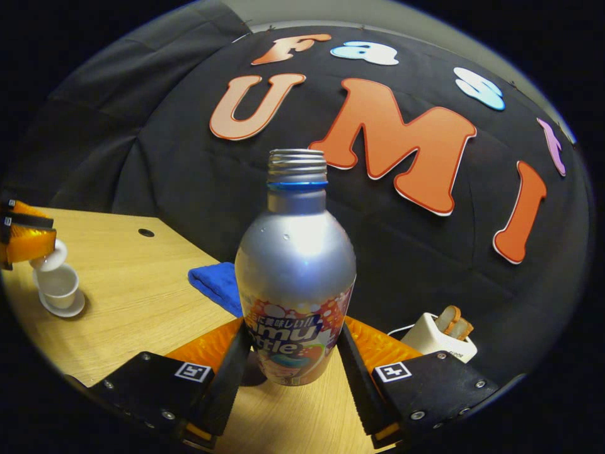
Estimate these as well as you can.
> Is the gap between the camera and point (336, 214) smaller than 10 inches?
1) Yes
2) No
2
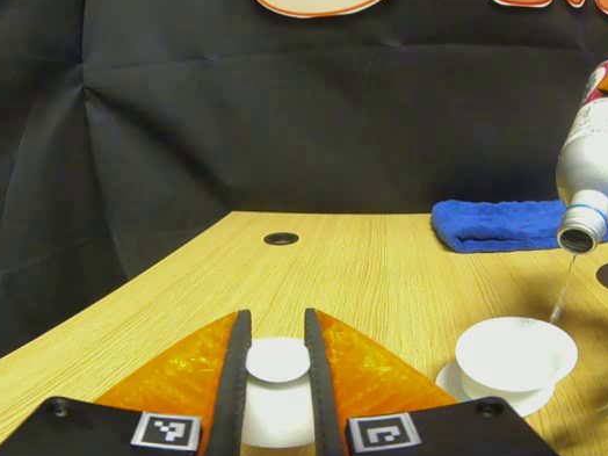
> Is the gap between the camera and the wooden table at (339, 270) smaller than 50 inches?
1) No
2) Yes
2
